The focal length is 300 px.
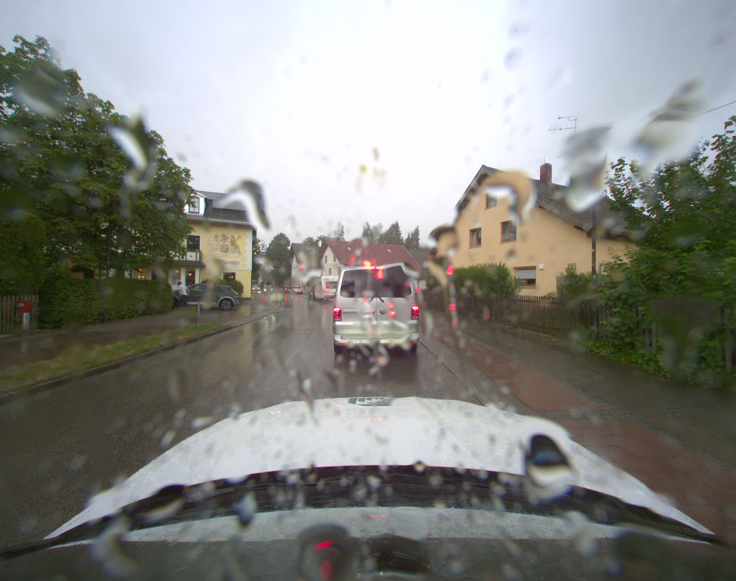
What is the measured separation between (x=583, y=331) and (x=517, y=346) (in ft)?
4.40

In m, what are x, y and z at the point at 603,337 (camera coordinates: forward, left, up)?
(6.01, -4.75, -0.94)

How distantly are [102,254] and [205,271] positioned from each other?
44.7 feet

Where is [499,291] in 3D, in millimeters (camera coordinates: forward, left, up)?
(10467, -4640, -37)

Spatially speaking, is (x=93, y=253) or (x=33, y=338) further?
(x=93, y=253)

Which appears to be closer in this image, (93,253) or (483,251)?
(93,253)

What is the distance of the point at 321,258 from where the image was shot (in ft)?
180

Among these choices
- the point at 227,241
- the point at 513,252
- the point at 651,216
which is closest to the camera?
the point at 651,216

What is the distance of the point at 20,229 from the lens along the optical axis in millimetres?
7730

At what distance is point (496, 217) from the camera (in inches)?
692

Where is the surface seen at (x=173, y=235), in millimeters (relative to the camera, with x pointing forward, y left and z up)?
(12587, 8281, 2331)

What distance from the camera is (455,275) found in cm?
1387

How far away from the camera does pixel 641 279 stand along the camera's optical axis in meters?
5.19

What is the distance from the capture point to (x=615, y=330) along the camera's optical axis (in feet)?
18.5

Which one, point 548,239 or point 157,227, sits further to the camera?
point 548,239

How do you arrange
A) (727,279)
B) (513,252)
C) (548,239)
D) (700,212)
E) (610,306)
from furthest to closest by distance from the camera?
(513,252) → (548,239) → (610,306) → (700,212) → (727,279)

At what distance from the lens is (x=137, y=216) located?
1118 cm

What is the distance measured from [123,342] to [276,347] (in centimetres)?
389

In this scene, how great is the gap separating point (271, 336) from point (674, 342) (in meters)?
8.98

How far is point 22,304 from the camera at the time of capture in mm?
8157

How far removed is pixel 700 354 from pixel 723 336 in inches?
13.2

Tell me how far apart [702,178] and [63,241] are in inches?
633

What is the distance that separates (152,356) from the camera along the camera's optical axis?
7156mm
